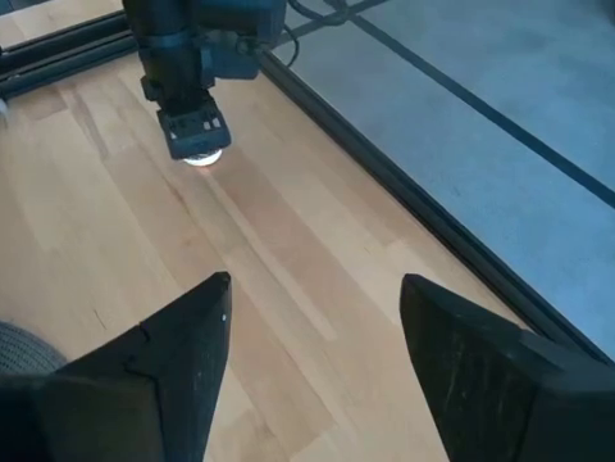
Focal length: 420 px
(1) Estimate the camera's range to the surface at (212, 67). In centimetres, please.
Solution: 38.3 cm.
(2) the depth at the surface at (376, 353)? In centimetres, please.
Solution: 36.6 cm.
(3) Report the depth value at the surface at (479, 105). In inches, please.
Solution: 76.1 in.
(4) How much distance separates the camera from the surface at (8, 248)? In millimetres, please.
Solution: 394 mm.
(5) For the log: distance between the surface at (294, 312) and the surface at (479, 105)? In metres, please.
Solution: 1.858 m.
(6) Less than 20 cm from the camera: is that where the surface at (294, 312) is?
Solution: Nope.
